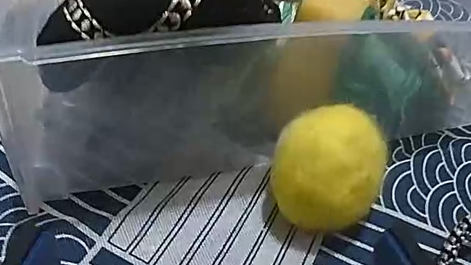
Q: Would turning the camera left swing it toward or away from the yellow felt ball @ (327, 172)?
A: away from
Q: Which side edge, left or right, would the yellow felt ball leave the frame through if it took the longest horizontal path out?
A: left
